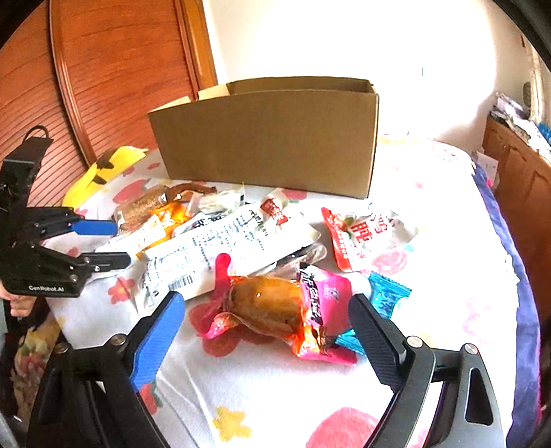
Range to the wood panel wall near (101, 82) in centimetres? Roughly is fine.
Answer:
52 cm
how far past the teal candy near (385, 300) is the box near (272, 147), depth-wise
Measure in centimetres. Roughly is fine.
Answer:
11 cm
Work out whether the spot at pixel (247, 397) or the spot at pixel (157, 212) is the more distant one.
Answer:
the spot at pixel (157, 212)
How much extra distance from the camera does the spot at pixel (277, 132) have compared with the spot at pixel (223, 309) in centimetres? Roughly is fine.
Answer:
9 cm
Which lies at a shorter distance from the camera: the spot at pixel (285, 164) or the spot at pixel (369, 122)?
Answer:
the spot at pixel (369, 122)
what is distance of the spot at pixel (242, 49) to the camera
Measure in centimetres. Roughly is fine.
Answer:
156 cm
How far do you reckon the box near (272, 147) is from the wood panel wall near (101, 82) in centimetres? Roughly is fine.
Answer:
83 cm
